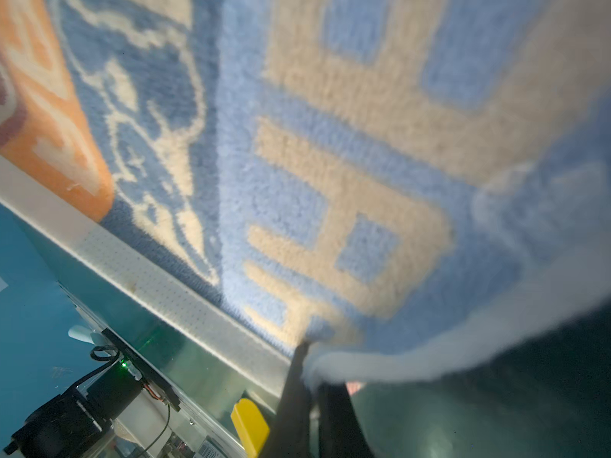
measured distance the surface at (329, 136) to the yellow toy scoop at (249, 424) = 20.8 centimetres
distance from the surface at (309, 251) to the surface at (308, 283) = 1.3 centimetres
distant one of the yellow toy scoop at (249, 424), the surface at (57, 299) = the surface at (57, 299)
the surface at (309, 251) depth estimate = 6.8 centimetres
